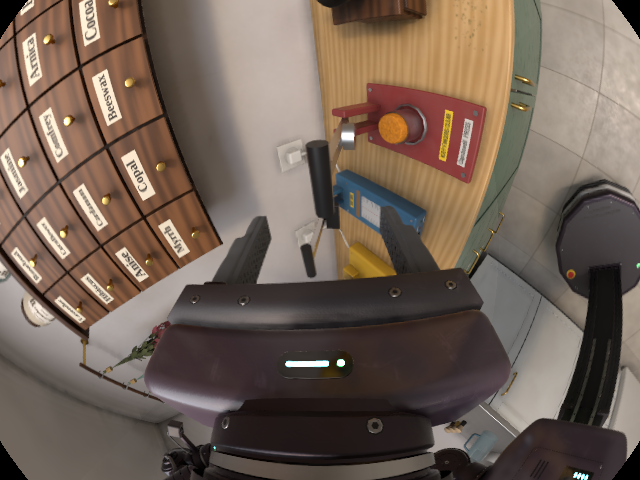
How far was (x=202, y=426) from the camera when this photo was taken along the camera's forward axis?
38.20 inches

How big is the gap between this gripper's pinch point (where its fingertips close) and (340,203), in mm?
525

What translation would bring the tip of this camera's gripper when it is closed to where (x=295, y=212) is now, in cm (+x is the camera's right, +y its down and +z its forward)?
(-8.7, -8.2, 61.3)

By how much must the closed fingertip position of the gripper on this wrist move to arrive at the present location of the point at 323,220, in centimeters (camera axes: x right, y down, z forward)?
(0.6, -3.7, 41.8)

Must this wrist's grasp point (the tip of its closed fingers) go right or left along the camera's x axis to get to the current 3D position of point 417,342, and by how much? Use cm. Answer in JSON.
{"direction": "right", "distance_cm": 2.3}

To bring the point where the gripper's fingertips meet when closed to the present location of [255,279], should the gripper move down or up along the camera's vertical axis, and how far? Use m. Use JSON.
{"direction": "down", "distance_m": 0.035}

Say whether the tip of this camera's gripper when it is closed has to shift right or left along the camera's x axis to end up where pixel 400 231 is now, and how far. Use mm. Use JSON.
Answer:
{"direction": "right", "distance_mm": 43}

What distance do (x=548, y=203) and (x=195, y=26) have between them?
1.534 m

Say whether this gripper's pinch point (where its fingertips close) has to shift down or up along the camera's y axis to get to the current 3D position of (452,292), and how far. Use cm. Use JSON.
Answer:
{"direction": "down", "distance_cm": 3.0}

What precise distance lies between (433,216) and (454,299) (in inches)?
18.91

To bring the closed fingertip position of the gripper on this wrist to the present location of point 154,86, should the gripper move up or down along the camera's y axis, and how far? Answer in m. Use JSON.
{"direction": "up", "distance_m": 0.209}

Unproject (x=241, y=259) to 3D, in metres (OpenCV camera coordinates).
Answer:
(-0.042, 0.010, 0.117)

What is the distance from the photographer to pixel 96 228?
251 mm

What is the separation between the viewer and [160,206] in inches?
13.00

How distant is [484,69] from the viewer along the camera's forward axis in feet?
0.718

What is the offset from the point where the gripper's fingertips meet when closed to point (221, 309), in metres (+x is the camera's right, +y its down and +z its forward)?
(-0.036, 0.036, -0.094)

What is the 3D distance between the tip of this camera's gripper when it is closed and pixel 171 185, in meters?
0.302

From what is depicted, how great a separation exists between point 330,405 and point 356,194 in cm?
60.4

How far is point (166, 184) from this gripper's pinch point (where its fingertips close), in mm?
304

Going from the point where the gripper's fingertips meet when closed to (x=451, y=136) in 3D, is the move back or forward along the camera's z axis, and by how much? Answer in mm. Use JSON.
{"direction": "forward", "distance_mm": 169}
